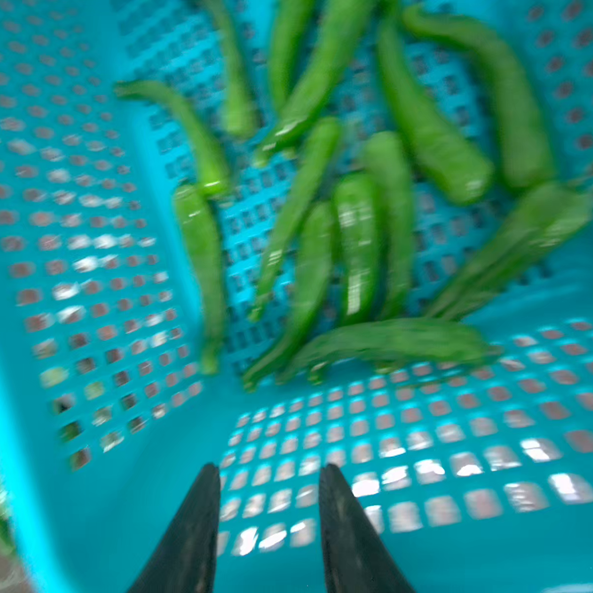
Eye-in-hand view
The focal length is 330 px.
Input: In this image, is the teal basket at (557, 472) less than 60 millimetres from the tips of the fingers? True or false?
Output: False
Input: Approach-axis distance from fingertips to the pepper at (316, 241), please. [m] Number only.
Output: 0.093
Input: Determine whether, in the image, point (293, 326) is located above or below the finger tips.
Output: Above
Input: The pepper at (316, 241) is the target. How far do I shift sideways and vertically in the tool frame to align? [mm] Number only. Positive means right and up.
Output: (23, 35)
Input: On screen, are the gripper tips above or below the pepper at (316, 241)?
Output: Below
